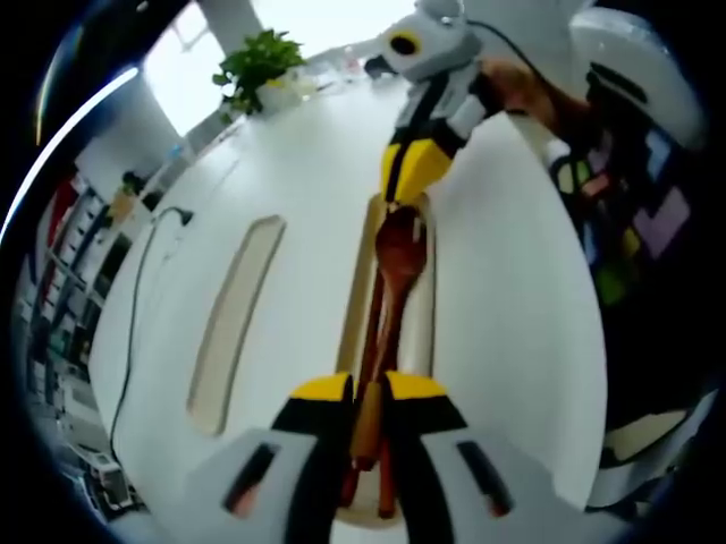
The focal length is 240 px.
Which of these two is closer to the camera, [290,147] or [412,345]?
[412,345]

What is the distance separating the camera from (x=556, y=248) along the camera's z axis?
141mm

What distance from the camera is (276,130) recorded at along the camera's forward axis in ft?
1.64

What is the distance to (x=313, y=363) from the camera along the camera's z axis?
0.15m

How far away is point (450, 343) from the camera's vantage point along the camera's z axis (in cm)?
13.3

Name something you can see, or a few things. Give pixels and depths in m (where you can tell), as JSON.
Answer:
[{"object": "black cable", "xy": [136, 295]}, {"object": "potted plant", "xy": [259, 66]}, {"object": "large white desk", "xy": [499, 306], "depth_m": 0.135}, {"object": "wooden spoon", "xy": [399, 255], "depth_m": 0.165}, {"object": "lid", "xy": [236, 323], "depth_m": 0.189}]

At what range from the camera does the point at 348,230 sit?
21.0cm

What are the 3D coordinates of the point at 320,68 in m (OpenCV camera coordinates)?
(-0.327, -1.342, 1.137)

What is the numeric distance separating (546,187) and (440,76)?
0.14 metres

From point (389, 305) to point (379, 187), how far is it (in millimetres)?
135

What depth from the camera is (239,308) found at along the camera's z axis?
0.648 feet

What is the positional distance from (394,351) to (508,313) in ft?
0.25

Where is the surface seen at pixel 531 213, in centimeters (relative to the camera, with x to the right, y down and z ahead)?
(13.8, -4.7, 16.4)

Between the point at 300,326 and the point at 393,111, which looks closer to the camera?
the point at 300,326

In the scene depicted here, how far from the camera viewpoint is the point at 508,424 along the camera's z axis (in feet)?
0.31

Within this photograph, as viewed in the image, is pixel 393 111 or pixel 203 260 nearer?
pixel 203 260

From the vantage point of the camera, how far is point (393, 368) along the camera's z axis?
0.13m

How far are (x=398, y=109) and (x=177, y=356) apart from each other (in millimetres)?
503
